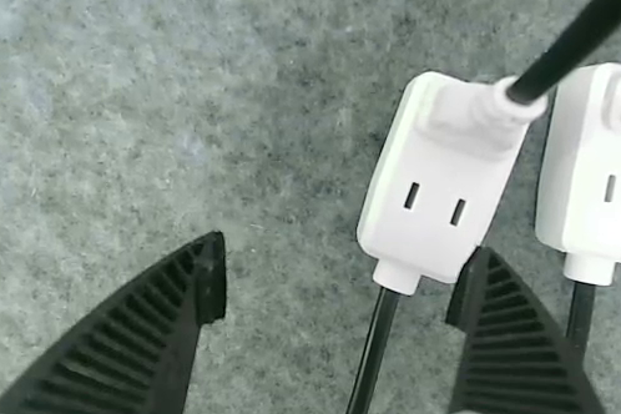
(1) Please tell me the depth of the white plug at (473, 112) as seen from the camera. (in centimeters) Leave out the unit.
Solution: 11.8
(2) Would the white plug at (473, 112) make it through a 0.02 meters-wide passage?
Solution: no
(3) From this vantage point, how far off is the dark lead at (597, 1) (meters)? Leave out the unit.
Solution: 0.073
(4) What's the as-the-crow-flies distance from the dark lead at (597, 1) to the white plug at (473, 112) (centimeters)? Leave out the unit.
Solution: 4.7
